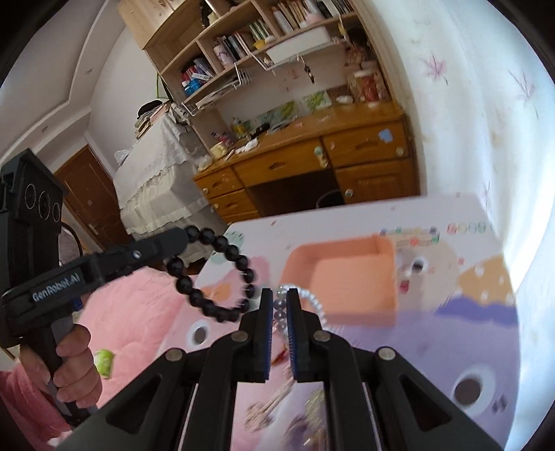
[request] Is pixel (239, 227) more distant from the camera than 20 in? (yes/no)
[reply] yes
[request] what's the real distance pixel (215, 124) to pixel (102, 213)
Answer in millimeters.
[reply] 2612 mm
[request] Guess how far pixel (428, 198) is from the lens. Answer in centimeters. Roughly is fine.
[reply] 35 cm
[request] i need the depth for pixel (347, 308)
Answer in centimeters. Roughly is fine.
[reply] 29 cm
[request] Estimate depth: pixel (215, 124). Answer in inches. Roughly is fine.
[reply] 52 in
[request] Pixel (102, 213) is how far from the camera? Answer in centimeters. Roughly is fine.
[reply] 248 cm
